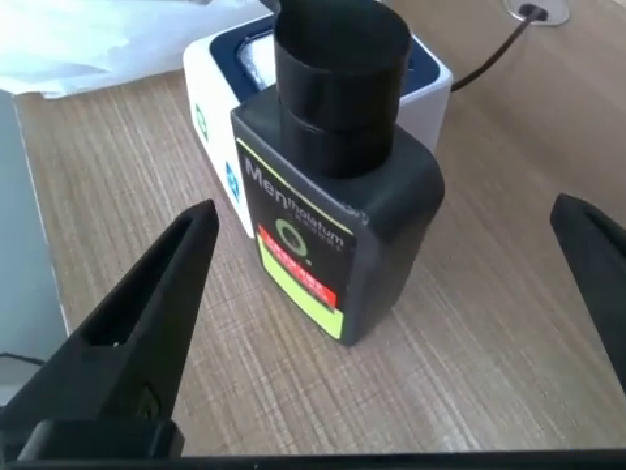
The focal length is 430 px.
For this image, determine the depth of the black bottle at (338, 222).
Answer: around 12.3 cm
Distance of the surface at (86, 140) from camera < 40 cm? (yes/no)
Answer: yes
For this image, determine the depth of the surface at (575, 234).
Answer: around 10.3 cm
